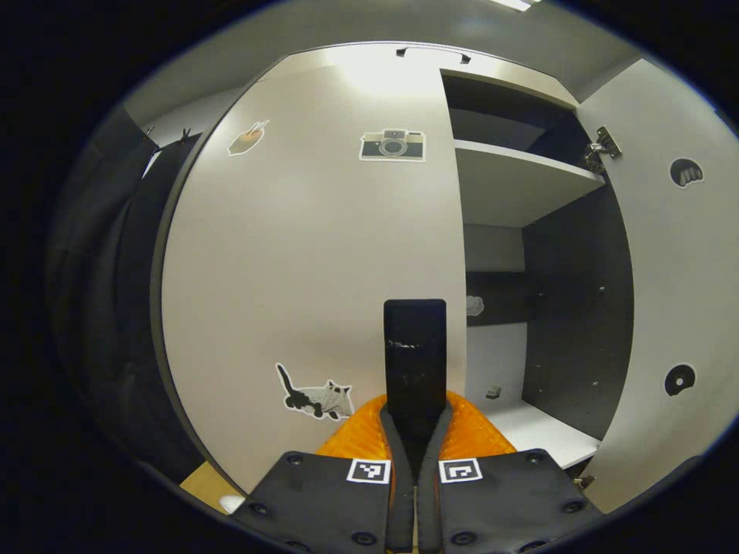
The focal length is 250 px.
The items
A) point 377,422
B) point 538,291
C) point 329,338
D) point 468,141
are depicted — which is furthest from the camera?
point 538,291

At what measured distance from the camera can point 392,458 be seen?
7.0cm

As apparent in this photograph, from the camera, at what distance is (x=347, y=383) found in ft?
0.503

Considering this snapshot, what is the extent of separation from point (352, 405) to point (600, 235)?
1.290ft

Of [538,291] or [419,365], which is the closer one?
[419,365]

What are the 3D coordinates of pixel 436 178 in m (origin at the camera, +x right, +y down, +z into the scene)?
(0.048, -0.086, 0.168)

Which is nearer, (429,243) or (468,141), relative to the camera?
(429,243)

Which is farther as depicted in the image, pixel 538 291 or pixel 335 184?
pixel 538 291

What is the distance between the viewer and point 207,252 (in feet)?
0.568

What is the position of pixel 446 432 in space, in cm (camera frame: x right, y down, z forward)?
(3.2, 8.1, 8.8)

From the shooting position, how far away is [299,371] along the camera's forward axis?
0.157m

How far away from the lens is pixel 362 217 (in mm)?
168

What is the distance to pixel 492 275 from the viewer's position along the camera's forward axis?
1.502ft

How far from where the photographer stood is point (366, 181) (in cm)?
17.2

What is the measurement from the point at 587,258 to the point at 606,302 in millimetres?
87

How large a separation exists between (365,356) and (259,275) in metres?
0.099

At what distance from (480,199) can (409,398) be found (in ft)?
1.200

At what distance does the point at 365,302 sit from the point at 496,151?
0.806 ft

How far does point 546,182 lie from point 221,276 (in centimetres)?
40.8

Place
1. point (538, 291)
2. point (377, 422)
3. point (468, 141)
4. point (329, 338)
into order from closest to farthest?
1. point (377, 422)
2. point (329, 338)
3. point (468, 141)
4. point (538, 291)

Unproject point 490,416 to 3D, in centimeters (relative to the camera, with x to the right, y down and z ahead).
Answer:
(22.3, 31.4, 36.6)

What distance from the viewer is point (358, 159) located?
17.6cm

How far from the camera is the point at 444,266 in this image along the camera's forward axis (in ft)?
0.516
